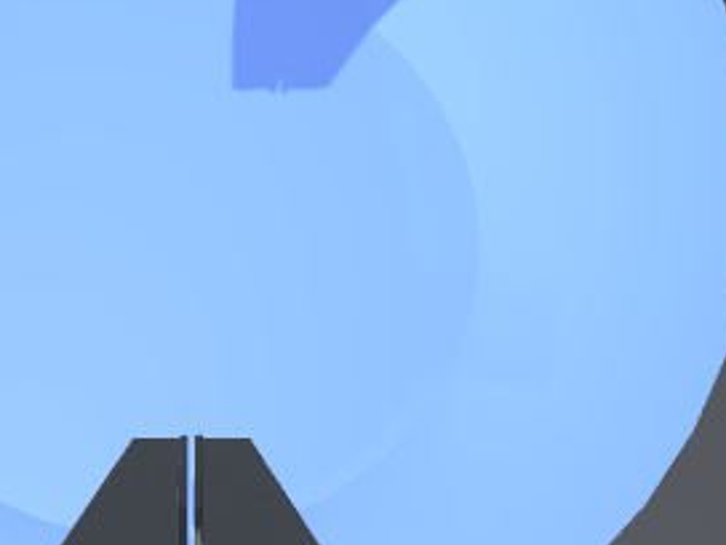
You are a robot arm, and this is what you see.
> What distance is the plate at 140,137 from the camera at? A rough figure will do. Say it as you would aloud.
One hundred fifty-three millimetres.
> How far off is the spot at 260,145 from whoever took this picture? A rough figure will do. Say it as you would aloud.
One hundred fifty-nine millimetres.
> Work out how far the spot at 57,273 is from the camera's viewpoint. A rough figure will do. Say it as you would aloud.
One hundred sixty-one millimetres.
> Find the distance between the spot at 97,52 and the camera. A rough figure will do. Say it as you would aloud.
One hundred forty-four millimetres.
> Camera-to-spot at 177,22 range? A rough figure will do. Say it as you would aloud.
One hundred forty-five millimetres.
> distance the plate at 140,137 and the spot at 57,273
A rough figure will do. Say it as you would aloud.
Thirty-four millimetres.
